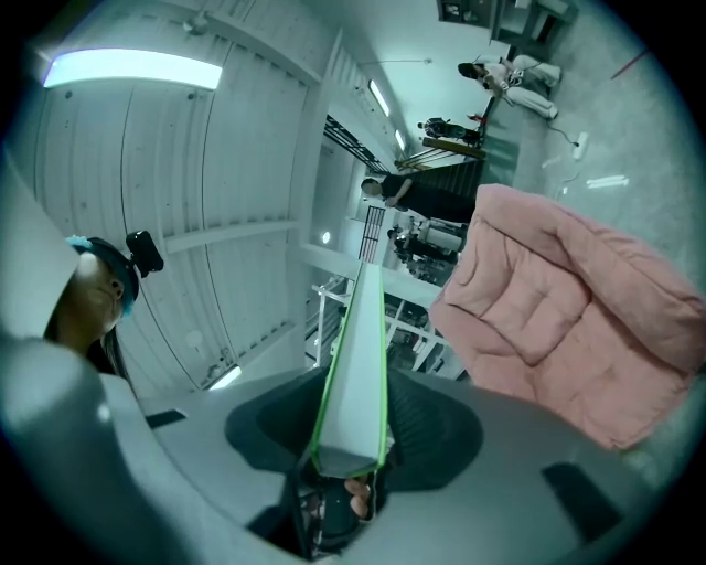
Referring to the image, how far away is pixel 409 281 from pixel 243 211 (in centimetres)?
197.9

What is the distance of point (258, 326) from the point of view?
228.5cm

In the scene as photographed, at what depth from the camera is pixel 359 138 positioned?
9.433ft

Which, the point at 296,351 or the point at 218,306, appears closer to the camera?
the point at 218,306

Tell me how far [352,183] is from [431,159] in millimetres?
2665

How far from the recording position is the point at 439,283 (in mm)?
3392

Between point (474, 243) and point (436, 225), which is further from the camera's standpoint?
point (436, 225)

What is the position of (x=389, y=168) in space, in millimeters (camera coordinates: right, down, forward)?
(1100, -3617, 4397)

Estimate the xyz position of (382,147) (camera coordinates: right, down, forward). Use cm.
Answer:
(68.6, -337.7, 331.3)

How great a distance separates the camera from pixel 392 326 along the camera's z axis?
154.7cm

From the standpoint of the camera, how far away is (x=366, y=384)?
0.09m

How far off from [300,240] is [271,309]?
117.4 centimetres

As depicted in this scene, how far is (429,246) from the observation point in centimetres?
330.4

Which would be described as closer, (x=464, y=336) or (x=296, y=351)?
(x=464, y=336)

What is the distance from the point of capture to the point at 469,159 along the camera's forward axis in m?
2.36

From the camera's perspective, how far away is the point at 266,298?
7.485 ft

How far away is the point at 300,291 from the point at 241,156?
6.417ft
